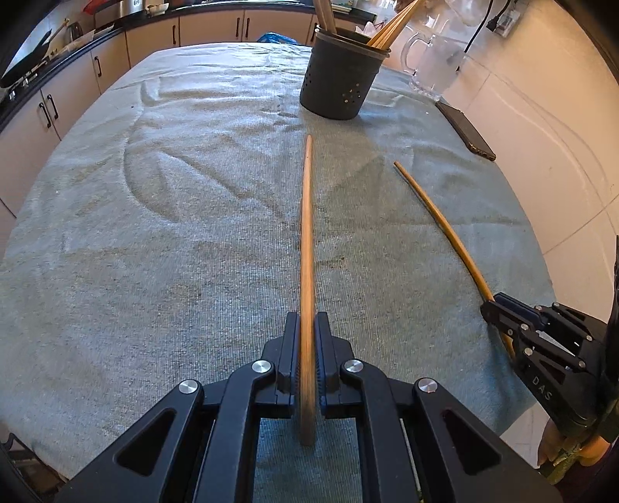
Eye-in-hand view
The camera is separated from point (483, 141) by 33.0 centimeters.
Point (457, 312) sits 15.7 centimeters from the camera.
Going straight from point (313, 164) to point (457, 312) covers 17.1 centimeters.
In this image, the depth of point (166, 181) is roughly 15.6 centimeters.
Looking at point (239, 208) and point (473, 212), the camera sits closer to point (239, 208).
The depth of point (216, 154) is 17.8 centimeters.
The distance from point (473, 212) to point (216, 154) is 27.4 centimeters.
